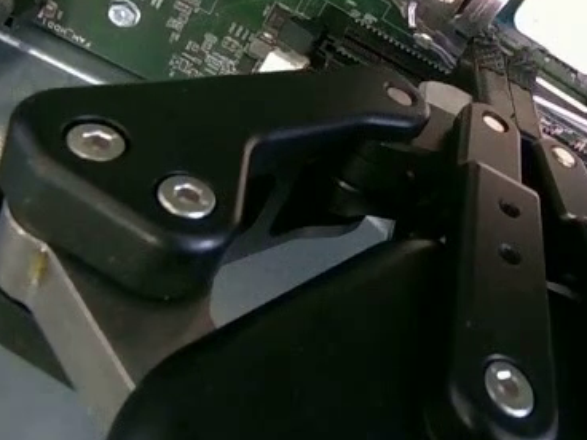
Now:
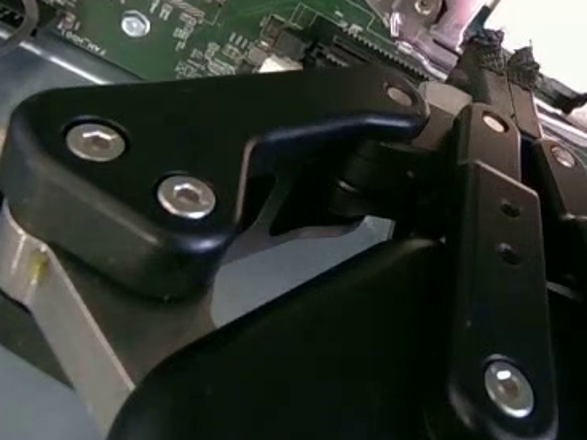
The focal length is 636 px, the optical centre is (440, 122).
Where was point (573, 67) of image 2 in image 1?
out of view
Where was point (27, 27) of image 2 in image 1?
[1, 16]
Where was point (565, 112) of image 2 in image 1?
out of view
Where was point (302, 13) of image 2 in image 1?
[310, 1]
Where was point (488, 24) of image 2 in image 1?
[517, 15]
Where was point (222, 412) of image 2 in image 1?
on the gripper
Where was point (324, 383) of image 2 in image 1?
on the gripper
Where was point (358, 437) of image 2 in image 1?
on the gripper
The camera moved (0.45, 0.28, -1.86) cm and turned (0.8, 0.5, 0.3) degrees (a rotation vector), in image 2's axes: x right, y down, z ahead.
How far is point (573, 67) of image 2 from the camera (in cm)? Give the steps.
In image 1: out of view, so can't triangulate
Depth by eye ≈ 17.7 cm
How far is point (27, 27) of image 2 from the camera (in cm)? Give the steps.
In image 1: (1, 16)
Lens distortion: too large to triangulate
Depth by eye ≈ 16.1 cm
